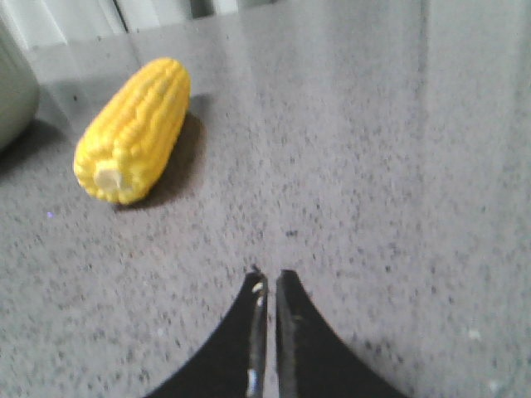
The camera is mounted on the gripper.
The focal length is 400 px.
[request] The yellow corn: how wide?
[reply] 48mm.
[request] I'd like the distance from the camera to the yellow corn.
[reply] 221mm.
